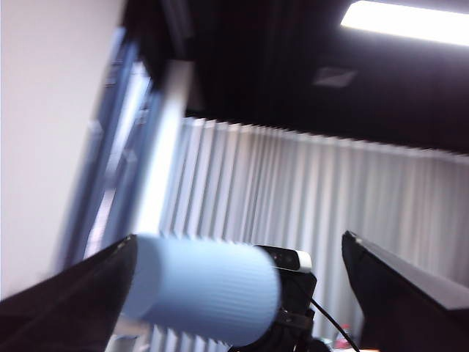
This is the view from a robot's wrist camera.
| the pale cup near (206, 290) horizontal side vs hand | left |
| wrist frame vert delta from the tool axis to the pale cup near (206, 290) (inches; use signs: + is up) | -2.4 |
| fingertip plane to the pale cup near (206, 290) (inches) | 1.8 |
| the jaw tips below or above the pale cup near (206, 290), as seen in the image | above |
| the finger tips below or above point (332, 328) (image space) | above |
